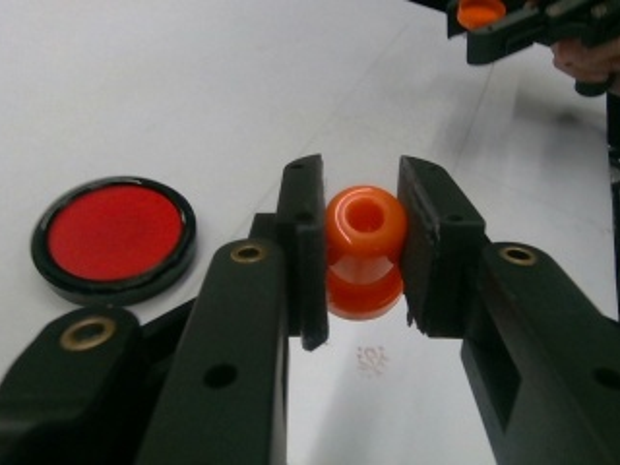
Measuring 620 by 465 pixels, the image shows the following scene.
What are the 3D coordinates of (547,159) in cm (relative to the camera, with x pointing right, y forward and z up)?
(17.4, 29.8, 5.3)

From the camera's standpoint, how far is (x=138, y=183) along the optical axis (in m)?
0.213

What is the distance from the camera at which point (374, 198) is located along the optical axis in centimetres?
9.4

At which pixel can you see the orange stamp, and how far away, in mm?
[363,250], 92 mm

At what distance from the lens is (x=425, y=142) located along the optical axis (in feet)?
0.954

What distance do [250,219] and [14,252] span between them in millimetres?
107

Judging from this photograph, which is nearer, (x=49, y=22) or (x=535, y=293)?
(x=535, y=293)

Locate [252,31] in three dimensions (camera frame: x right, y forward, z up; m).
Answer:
(-0.048, 0.356, 0.169)

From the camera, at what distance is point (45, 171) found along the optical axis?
0.227 m

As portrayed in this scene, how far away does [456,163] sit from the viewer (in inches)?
11.01

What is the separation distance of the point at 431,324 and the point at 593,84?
1.000 feet

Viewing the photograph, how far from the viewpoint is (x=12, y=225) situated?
203 mm

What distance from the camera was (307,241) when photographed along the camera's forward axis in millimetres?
77

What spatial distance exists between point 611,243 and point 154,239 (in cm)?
26.4

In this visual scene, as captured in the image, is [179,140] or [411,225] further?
[179,140]

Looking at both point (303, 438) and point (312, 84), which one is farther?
point (312, 84)

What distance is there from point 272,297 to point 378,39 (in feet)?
1.227

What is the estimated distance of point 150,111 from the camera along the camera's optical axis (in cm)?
27.1
